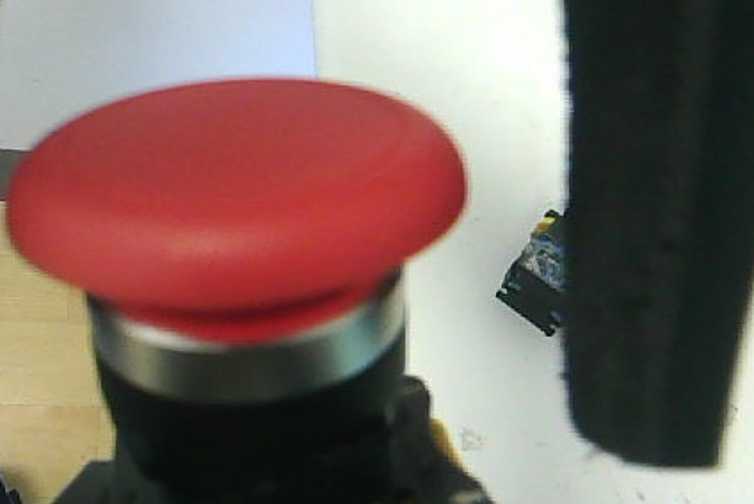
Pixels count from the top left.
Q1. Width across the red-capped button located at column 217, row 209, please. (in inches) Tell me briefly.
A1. My estimate is 1.5 inches.

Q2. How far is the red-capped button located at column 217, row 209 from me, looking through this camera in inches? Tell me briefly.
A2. It's 2.7 inches away.

